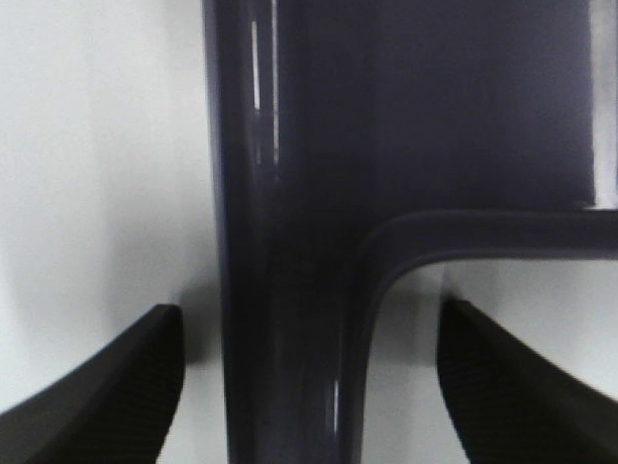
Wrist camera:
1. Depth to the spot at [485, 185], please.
119mm
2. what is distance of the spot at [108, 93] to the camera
116mm
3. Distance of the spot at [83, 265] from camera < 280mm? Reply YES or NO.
YES
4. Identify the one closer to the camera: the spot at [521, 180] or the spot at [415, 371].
the spot at [521, 180]
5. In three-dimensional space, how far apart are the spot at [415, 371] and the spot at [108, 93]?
108mm
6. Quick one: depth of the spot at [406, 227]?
119mm
